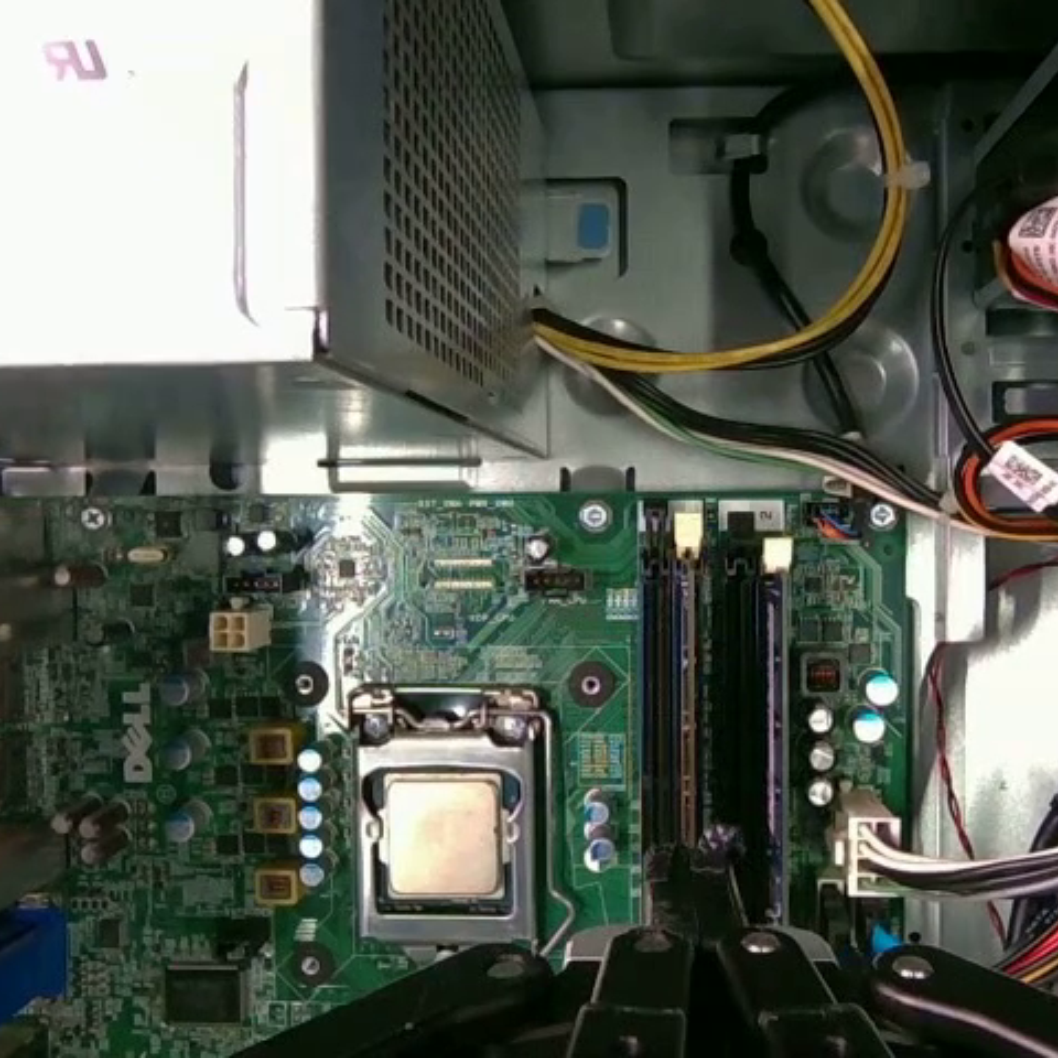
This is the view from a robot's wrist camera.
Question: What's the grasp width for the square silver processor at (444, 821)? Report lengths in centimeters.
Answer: 3.0 cm

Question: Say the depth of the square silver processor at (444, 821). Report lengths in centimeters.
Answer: 22.1 cm

